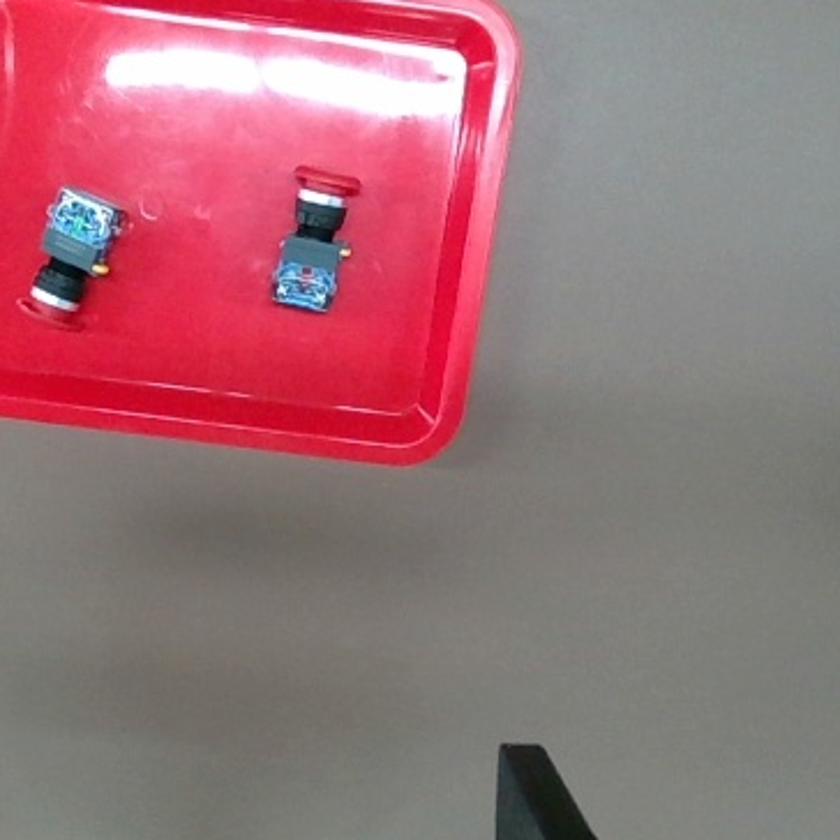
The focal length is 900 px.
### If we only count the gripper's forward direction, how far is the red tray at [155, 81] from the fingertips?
369 millimetres.

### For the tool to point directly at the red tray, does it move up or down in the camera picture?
Up.

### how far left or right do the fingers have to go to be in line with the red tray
Left 69 millimetres.

